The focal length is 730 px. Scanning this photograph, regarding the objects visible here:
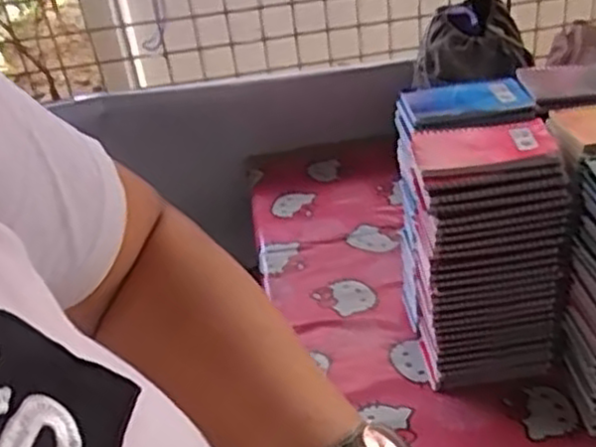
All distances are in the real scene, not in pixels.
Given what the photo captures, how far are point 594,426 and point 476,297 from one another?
0.605 ft

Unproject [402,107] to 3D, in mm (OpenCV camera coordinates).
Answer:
(117, -128, 810)

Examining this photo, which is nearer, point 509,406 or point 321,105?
point 509,406

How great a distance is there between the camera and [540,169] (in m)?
0.667

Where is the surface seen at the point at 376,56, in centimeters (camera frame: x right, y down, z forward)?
(14.1, -29.5, 130.8)

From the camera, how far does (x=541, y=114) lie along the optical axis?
2.475 ft

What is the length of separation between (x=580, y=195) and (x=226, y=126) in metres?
0.844

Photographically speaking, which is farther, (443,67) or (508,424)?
(443,67)

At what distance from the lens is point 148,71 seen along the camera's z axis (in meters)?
1.276

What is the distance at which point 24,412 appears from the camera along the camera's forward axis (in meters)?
0.213

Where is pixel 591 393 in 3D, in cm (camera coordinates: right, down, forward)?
(29.8, 17.3, 70.8)

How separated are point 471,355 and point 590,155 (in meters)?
0.252

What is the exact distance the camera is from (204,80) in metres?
1.291

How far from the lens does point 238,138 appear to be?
1398 mm

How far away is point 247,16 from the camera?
1.240m

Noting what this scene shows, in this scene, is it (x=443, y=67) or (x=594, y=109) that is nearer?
(x=594, y=109)

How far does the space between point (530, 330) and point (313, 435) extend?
0.529 metres

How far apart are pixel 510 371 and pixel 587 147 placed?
0.273 metres

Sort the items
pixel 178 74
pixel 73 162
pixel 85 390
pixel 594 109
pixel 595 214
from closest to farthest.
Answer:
1. pixel 85 390
2. pixel 73 162
3. pixel 595 214
4. pixel 594 109
5. pixel 178 74

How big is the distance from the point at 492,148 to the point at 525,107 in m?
0.098

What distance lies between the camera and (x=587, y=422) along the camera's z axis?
734 mm

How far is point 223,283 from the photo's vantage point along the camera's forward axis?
1.290 ft

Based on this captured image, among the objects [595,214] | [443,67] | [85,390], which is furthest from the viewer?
[443,67]
